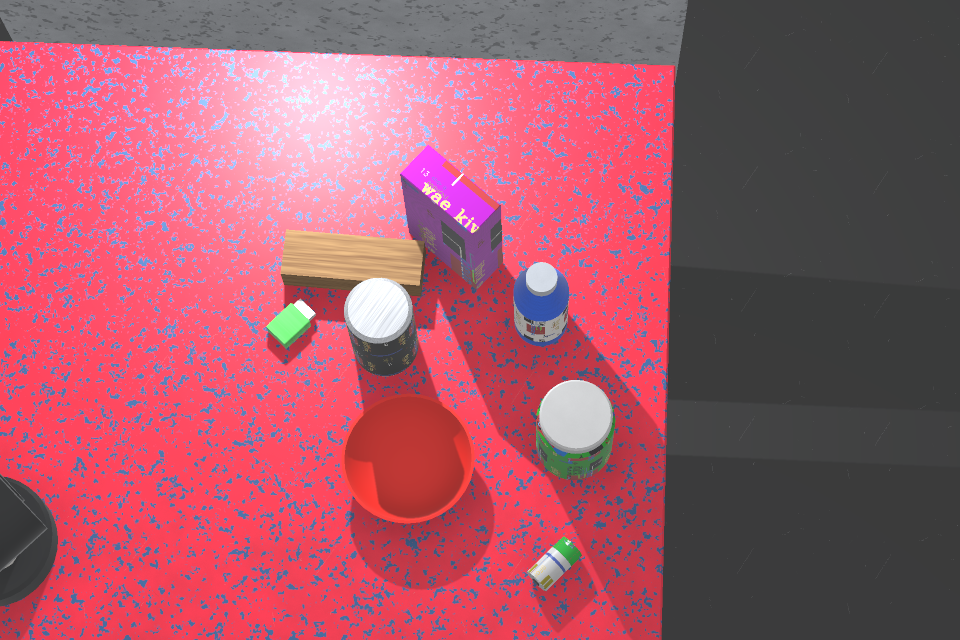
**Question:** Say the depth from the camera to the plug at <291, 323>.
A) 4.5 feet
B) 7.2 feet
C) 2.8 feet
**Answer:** B

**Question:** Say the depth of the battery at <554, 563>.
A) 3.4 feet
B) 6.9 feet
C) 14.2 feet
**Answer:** B

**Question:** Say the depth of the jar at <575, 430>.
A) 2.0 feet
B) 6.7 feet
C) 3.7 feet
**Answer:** B

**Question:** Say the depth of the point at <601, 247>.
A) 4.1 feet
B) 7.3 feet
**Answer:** B

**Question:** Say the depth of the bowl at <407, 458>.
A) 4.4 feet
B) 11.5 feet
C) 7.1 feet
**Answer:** C

